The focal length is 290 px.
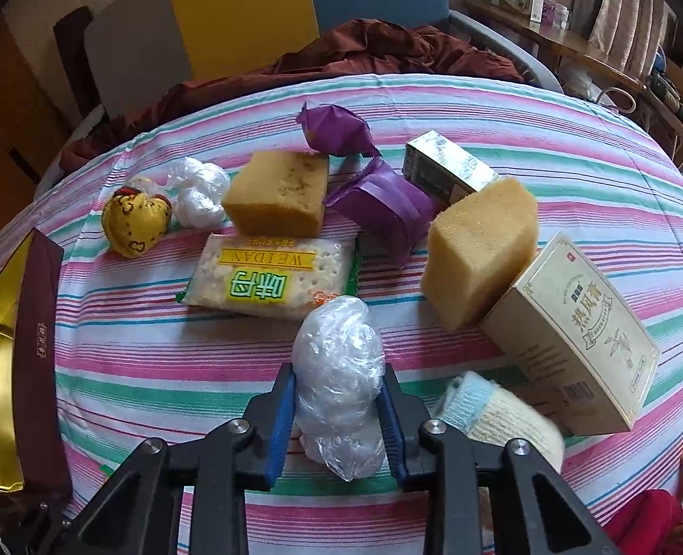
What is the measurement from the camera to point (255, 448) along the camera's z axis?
2.62 inches

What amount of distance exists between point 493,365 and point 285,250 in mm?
134

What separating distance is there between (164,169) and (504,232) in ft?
1.01

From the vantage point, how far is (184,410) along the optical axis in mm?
141

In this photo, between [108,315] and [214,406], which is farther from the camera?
[108,315]

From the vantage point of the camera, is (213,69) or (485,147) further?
(213,69)

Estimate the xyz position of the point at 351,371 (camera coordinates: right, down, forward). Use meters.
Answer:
(0.004, 0.034, 0.100)

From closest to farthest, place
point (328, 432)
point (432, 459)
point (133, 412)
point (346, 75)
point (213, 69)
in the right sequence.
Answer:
1. point (432, 459)
2. point (328, 432)
3. point (133, 412)
4. point (346, 75)
5. point (213, 69)

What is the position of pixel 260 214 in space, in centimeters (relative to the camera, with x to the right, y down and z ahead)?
(-4.8, -3.8, 16.7)

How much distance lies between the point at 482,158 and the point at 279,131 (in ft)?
0.62

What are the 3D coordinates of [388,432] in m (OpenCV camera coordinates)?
(0.015, 0.049, 0.083)

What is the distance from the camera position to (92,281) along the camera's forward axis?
7.79 inches

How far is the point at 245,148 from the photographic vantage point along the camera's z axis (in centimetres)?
24.6

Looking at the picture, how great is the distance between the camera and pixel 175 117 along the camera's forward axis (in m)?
0.32

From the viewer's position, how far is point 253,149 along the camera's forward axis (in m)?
0.24

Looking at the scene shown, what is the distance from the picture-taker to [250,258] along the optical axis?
0.535ft

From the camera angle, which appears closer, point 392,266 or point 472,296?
point 472,296

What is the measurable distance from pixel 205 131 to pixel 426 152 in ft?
0.81

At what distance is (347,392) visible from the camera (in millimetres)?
99

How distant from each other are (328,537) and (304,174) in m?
0.21

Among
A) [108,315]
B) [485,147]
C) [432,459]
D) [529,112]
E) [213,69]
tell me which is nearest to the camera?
[432,459]

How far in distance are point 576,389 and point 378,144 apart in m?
0.23

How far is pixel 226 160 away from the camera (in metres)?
0.24
